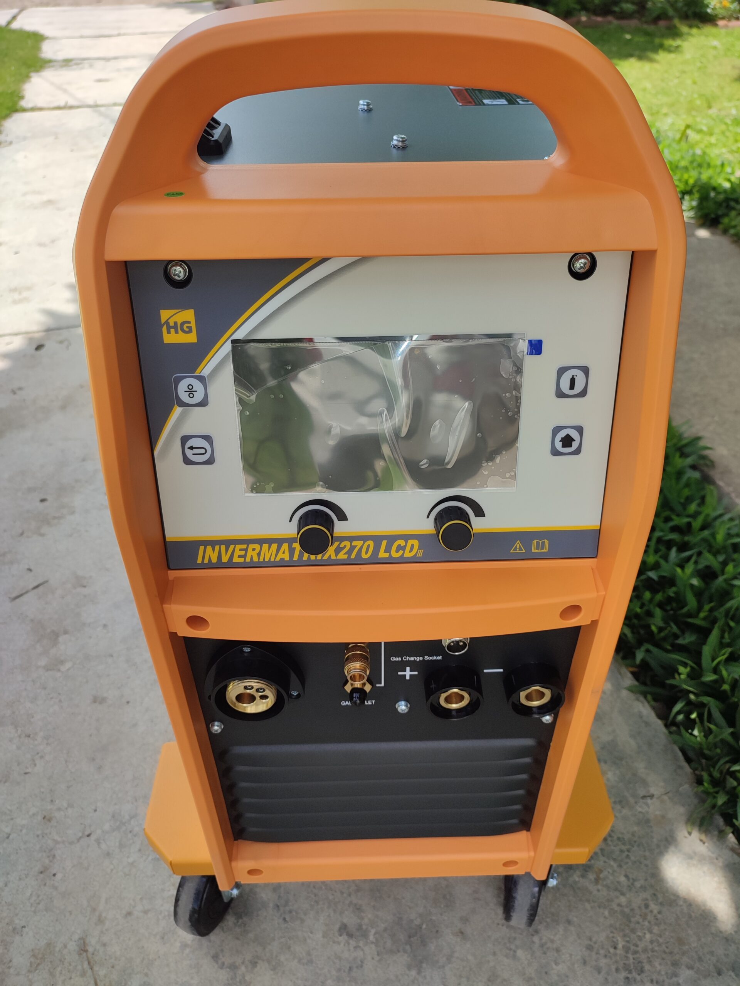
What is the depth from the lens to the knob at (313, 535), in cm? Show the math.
Edge pixels: (316, 508), (316, 556)
Real size parallel to the image plane ≈ 2.9 cm
Size in pixels = 556 - 508 = 48 px
Focal length ≈ 710 px
Distance from the camera = focal length · real size / size in pixels = 710 · 2.9 / 48 = 42.9 cm
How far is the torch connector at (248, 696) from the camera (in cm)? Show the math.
Edge pixels: (225, 696), (276, 696)
Real size parallel to the image plane ≈ 3.7 cm
Size in pixels = 276 - 225 = 51 px
Distance from the camera = focal length · real size / size in pixels = 710 · 3.7 / 51 = 51.5 cm
